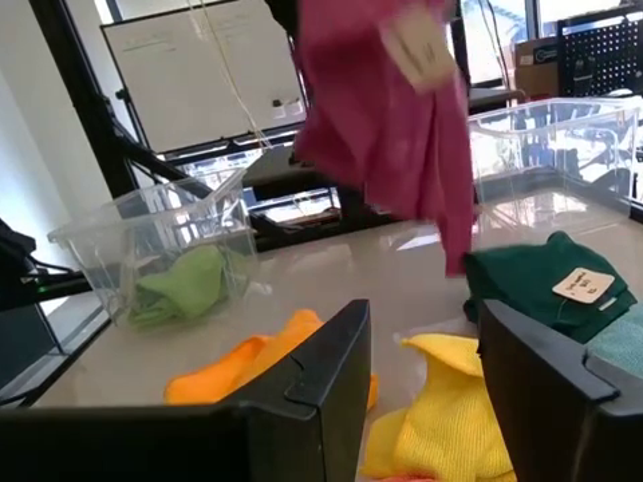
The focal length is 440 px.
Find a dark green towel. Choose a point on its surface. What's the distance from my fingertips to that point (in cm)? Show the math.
Where the fingertips would meet: pixel (431, 318), depth: about 10.9 cm
Dark green towel: pixel (548, 289), depth: about 37.0 cm
Ahead = object depth - fingertip depth = 37.0 - 10.9 = 26.1 cm
Right of the fingertips: about 12.5 cm
Down from the fingertips: about 2.1 cm
Distance = sqrt(ahead^2 + right^2 + down^2) = sqrt(26.1^2 + 12.5^2 + 2.1^2) = 29.0 cm
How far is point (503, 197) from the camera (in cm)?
60.5
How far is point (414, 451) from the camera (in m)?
0.240
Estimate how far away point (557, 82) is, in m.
2.569
